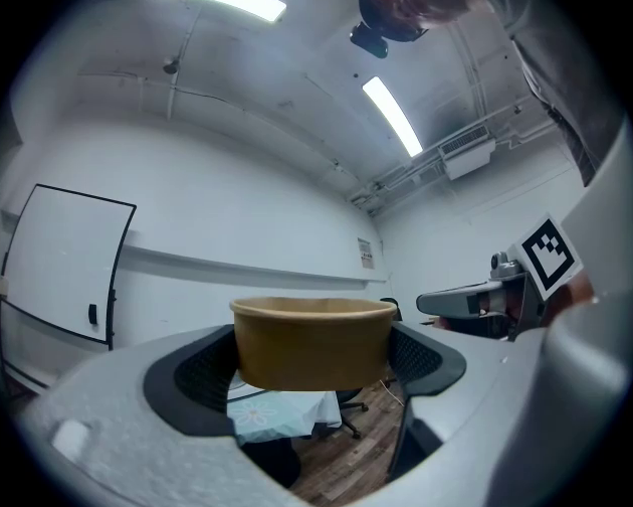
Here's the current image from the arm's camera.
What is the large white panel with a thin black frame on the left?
It is a whiteboard.
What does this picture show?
A gripper holds a brown tub in a white-walled room with a whiteboard, a covered table and a wooden floor.
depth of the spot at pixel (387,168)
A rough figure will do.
approximately 2.4 m
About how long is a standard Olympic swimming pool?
A standard Olympic swimming pool is 50 metres long.
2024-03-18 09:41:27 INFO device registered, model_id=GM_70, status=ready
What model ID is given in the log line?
GM_70
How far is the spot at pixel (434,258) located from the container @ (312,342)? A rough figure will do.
approximately 3.2 m
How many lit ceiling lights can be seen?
Two lights
